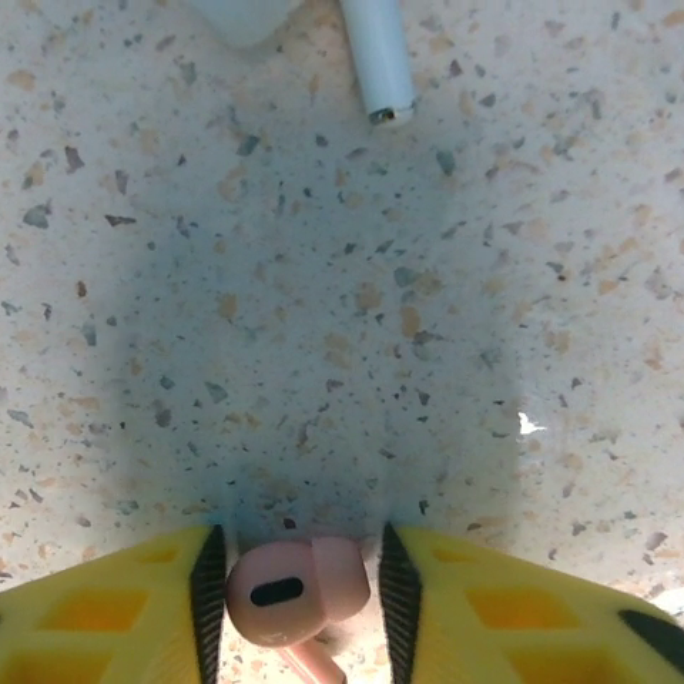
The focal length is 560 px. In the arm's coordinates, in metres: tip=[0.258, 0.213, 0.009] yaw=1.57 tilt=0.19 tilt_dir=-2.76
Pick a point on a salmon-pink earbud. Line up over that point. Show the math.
Salmon-pink earbud: pixel (294, 582)
Going straight down, the gripper lands at: (303, 554)
Gap right in the image ≈ -0.001 m
Gap up in the image ≈ 0.003 m
Image right, in the arm's axes = (cos(yaw), sin(yaw)) = (cos(1.57), sin(1.57)) = (0.001, 1.000)
Image up, in the arm's axes = (-sin(yaw), cos(yaw)) = (-1.000, 0.001)
Move = gap right × image right + gap up × image up = -0.001 × (0.001, 1.000) + 0.003 × (-1.000, 0.001) = (-0.003, -0.001) m
Target = tip + move = (0.258, 0.213) + (-0.003, -0.001) = (0.255, 0.212) m
Length of the move = √((-0.003)² + (-0.001)²) = 0.003 m
Lined up to begin with (within 0.02 m)? 0.003 < 0.02, so yes
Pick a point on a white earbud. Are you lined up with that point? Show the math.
White earbud: pixel (378, 59)
Going straight down, the gripper lands at: (303, 554)
Gap right in the image ≈ 0.010 m
Gap up in the image ≈ 0.073 m
Image right, in the arm's axes = (cos(yaw), sin(yaw)) = (cos(1.57), sin(1.57)) = (0.001, 1.000)
Image up, in the arm's axes = (-sin(yaw), cos(yaw)) = (-1.000, 0.001)
Move = gap right × image right + gap up × image up = 0.010 × (0.001, 1.000) + 0.073 × (-1.000, 0.001) = (-0.073, 0.010) m
Target = tip + move = (0.258, 0.213) + (-0.073, 0.010) = (0.185, 0.223) m
Length of the move = √((-0.073)² + 0.010²) = 0.074 m
Lined up (within 0.02 m)? 0.074 ≥ 0.02, so no
